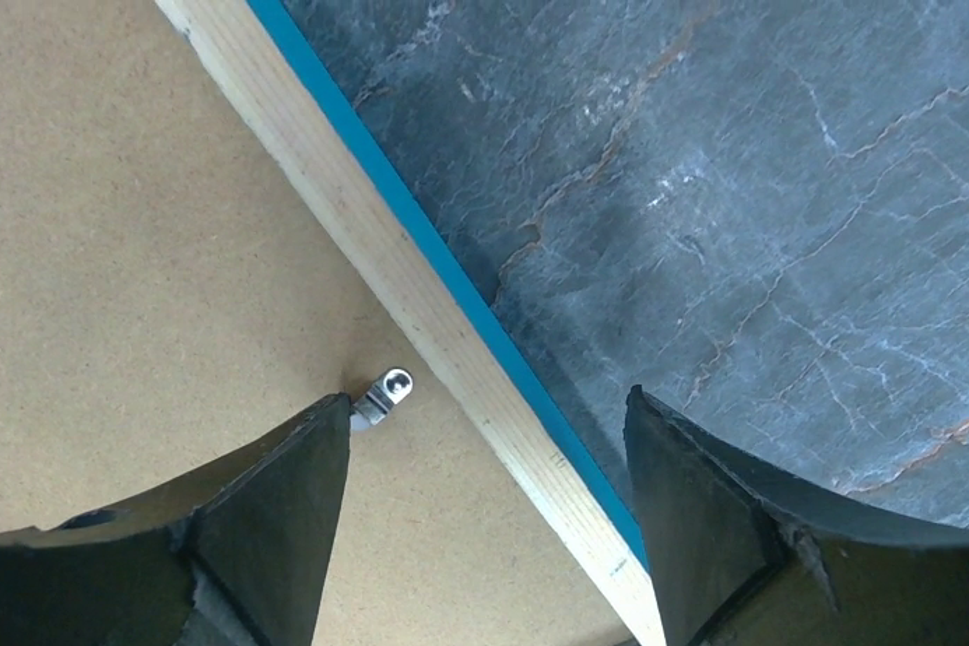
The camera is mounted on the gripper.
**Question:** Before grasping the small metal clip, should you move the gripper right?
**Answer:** no

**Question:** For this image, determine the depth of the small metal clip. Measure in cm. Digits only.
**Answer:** 15.6

